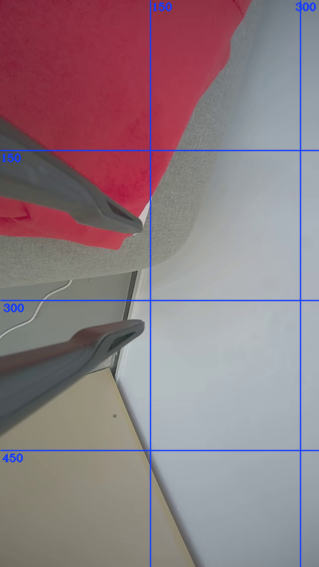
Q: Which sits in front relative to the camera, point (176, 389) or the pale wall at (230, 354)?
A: pale wall at (230, 354)
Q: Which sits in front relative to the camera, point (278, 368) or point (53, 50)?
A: point (53, 50)
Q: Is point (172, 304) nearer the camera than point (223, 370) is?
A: No.
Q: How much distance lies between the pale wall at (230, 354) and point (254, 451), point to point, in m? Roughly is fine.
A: 0.18
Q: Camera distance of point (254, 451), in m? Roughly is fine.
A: 0.37
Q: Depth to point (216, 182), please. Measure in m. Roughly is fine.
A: 0.37
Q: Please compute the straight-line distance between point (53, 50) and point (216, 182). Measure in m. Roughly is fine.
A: 0.31
